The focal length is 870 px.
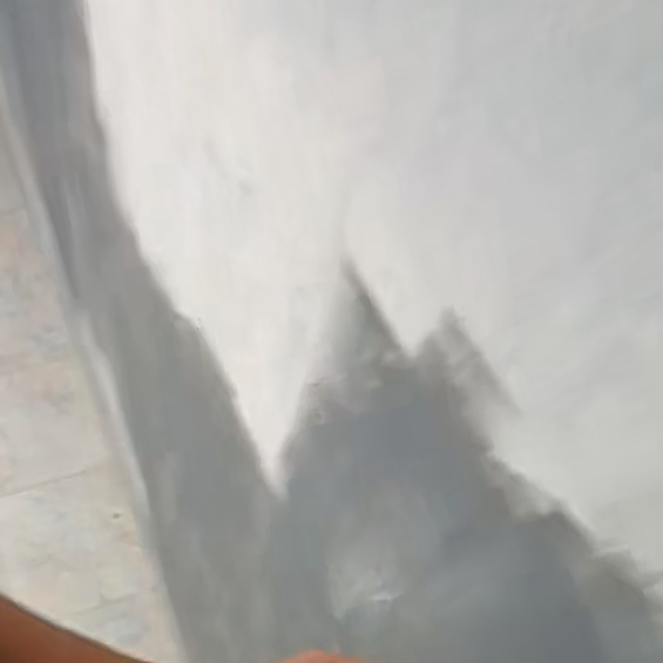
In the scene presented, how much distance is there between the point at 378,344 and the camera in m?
0.594

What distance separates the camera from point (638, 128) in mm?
344

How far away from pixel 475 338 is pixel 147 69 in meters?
0.893

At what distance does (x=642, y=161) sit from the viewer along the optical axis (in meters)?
0.346

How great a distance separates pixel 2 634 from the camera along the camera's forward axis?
0.422 meters

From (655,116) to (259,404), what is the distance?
0.654 metres

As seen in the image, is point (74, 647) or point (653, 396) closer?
point (653, 396)

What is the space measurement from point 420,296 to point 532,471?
11.7cm

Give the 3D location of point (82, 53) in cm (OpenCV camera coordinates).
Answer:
(-40.5, -44.9, 141.8)

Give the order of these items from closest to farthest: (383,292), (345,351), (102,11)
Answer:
(383,292) < (345,351) < (102,11)

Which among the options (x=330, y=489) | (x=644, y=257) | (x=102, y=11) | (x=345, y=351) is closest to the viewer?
(x=644, y=257)

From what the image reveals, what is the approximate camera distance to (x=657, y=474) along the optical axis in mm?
376

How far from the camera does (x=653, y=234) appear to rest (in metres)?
0.349

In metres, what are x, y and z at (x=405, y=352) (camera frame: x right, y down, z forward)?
(0.044, 0.014, 0.557)

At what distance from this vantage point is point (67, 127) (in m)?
1.599

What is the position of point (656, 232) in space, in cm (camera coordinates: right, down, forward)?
(11.6, -3.5, 34.7)

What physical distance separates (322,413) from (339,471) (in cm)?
5.6

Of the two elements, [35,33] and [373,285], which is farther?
[35,33]

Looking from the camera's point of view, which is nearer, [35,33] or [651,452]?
[651,452]

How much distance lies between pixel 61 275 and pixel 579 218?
171.1 centimetres

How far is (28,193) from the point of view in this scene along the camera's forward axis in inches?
72.49

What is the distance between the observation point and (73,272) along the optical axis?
1898 mm

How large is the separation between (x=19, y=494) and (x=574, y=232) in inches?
96.37
